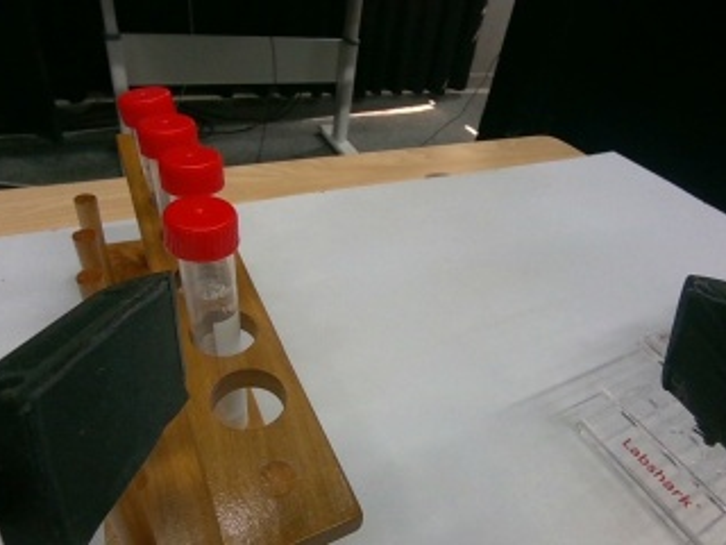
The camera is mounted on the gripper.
Need depth of the rack seen at (262, 478) from the camera. In cm, please.

13.2

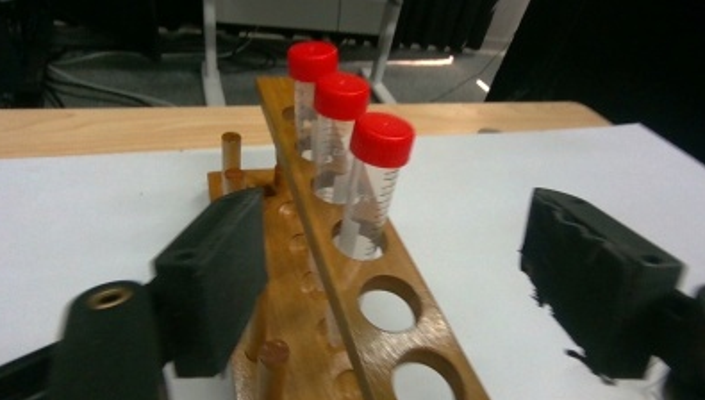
Need depth of the surface at (625, 331) from the camera. In cm, please.

6.9

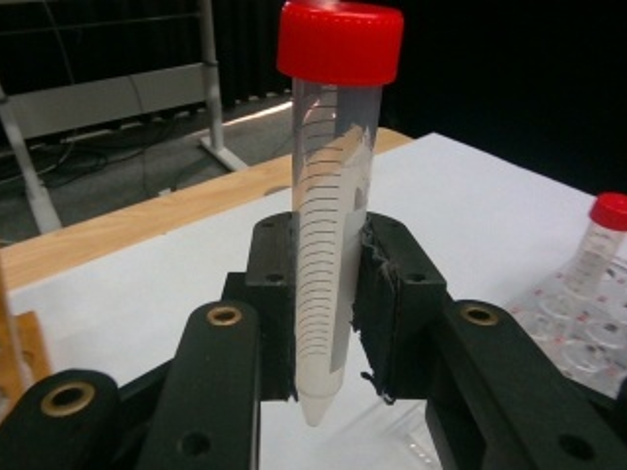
Need depth of the surface at (285, 140) from the camera. In cm, please.

205.1

